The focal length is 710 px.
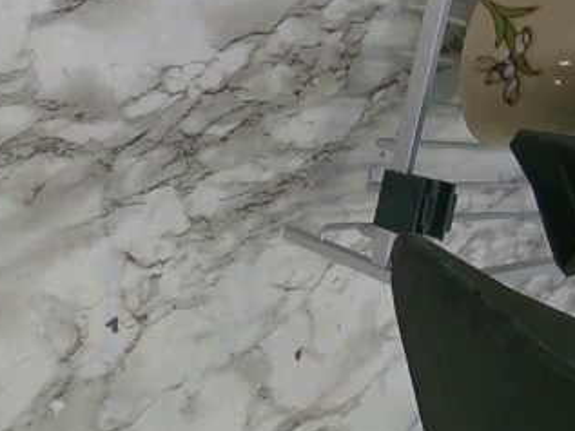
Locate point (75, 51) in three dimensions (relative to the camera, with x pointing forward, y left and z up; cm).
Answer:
(28.5, 8.8, 6.8)

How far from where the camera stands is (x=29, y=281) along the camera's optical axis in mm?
304

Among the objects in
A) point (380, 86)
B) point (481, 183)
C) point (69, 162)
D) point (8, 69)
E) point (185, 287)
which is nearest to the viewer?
point (8, 69)

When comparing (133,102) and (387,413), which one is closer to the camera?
(133,102)

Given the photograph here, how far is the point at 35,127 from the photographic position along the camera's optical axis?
0.929 feet

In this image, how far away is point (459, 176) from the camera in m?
0.54

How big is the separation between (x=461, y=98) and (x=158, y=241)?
202 mm

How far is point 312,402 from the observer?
1.617ft

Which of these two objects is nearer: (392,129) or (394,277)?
(394,277)

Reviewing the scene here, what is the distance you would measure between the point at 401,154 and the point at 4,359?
0.21 m

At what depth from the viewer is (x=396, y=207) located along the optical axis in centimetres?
36.1

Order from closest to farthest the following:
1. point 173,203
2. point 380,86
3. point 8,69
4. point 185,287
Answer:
point 8,69
point 173,203
point 185,287
point 380,86

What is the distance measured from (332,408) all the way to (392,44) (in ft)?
0.83

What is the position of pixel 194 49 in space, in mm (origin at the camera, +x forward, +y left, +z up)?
(329, 44, 78)

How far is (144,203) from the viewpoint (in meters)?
0.34

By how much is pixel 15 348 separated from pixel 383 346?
297 millimetres

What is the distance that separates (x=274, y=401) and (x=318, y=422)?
0.06 meters

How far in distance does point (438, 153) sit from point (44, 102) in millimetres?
306

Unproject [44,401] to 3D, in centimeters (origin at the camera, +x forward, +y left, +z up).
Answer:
(33.1, 11.4, -8.7)

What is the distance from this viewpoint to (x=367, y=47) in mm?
419

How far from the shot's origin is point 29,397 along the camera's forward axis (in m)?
0.32

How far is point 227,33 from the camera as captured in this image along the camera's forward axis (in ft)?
1.12

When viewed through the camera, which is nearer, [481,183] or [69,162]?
[69,162]
